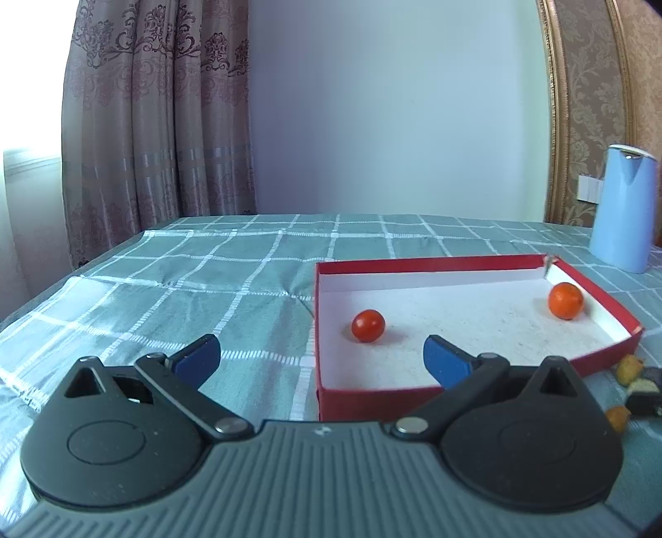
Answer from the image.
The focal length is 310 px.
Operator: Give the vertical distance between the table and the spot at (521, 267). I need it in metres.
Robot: 0.021 m.
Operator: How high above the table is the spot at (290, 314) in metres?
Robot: 0.000 m.
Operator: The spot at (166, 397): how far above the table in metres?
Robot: 0.102 m.
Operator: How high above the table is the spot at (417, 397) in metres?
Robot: 0.026 m.
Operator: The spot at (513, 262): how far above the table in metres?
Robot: 0.028 m.
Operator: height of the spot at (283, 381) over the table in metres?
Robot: 0.000 m.
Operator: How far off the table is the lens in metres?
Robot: 0.161 m.
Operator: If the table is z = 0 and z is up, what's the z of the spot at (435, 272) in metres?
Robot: 0.019 m.
